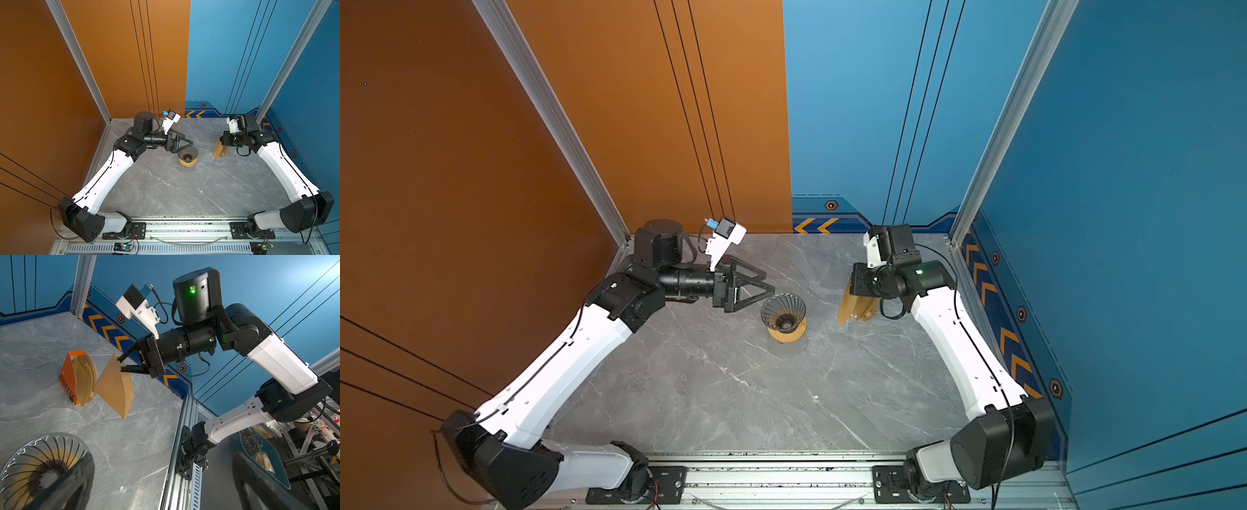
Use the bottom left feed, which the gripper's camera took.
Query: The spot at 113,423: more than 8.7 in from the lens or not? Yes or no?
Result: yes
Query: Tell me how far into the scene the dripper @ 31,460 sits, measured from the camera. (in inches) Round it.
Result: 9 in
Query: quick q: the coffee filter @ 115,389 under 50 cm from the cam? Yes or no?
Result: yes
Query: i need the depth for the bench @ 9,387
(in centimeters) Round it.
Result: 36 cm
